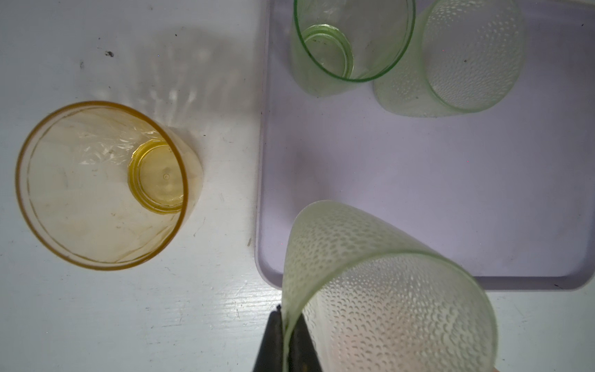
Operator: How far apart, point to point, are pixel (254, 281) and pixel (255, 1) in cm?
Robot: 23.8 cm.
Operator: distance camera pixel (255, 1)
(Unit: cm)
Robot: 20.1 cm.
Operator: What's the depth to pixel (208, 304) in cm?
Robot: 22.2 cm.
